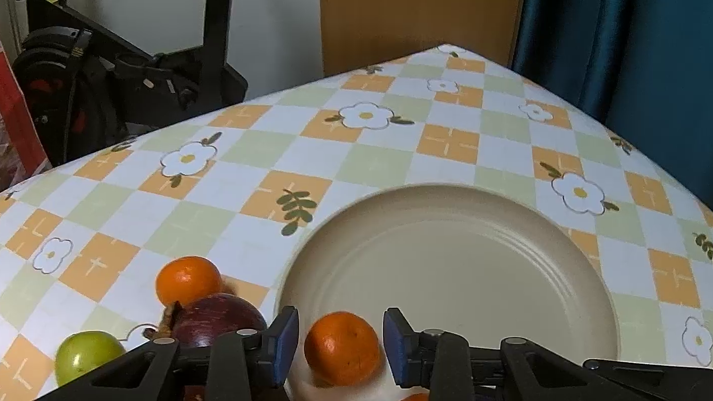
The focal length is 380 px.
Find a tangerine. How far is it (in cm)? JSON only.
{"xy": [341, 346], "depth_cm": 17.2}
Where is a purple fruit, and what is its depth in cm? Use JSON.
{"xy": [216, 322], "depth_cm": 15.4}
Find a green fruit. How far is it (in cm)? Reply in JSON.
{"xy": [87, 355], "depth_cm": 15.3}
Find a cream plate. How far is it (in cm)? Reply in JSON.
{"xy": [473, 238], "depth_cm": 24.4}
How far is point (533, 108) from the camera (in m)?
0.396
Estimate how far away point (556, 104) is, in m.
0.406
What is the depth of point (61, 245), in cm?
26.0
